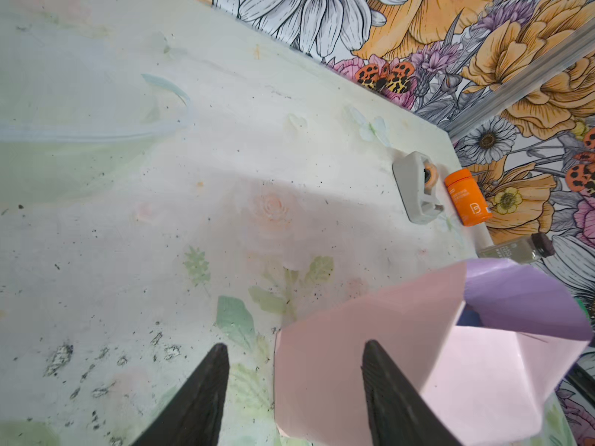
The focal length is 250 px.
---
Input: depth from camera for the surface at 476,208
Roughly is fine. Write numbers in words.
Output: Twenty inches
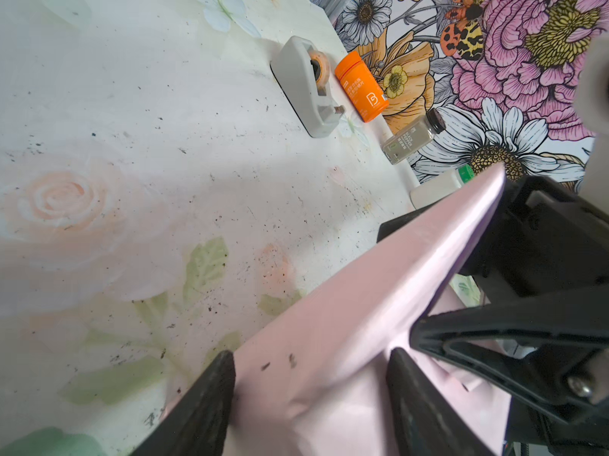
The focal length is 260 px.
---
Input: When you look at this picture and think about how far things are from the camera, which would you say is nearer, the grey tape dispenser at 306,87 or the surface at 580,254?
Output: The surface at 580,254
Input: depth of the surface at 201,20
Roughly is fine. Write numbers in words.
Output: Twelve inches
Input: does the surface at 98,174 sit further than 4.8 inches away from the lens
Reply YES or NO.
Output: YES
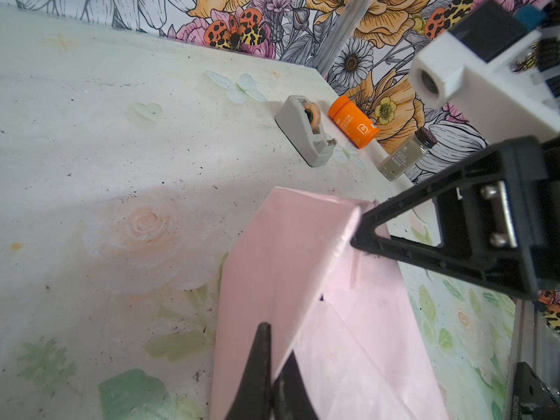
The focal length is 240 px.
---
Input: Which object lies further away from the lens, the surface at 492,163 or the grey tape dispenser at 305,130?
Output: The grey tape dispenser at 305,130
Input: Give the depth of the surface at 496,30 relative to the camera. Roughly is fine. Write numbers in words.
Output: Five inches
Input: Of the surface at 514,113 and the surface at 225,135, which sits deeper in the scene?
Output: The surface at 225,135
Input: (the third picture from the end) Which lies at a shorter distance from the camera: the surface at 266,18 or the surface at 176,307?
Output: The surface at 176,307
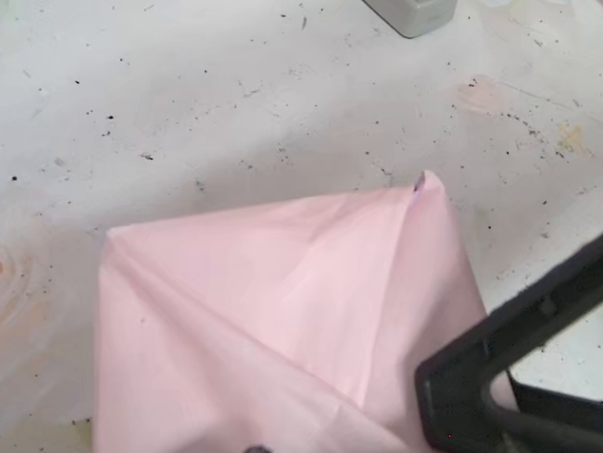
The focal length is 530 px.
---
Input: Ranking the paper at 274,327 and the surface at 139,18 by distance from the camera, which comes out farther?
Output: The surface at 139,18
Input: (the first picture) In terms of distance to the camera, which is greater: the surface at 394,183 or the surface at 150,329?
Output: The surface at 394,183
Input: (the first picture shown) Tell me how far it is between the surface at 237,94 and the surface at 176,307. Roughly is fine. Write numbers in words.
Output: Eleven inches
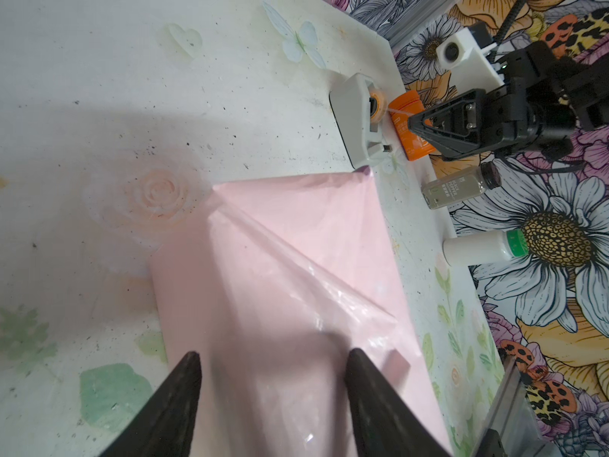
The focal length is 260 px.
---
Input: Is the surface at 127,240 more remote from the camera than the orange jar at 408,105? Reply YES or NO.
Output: NO
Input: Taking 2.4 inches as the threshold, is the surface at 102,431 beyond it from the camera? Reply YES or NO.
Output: YES
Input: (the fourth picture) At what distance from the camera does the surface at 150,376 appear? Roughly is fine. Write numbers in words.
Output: Four inches
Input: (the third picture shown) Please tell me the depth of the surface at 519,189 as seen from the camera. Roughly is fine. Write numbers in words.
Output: Four inches
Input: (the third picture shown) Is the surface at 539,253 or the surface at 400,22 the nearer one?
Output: The surface at 539,253
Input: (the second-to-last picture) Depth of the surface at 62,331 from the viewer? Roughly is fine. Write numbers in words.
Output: Ten inches
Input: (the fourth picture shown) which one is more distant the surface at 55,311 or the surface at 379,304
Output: The surface at 55,311
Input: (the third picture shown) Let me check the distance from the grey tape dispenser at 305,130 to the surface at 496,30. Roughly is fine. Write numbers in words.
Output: Eleven inches
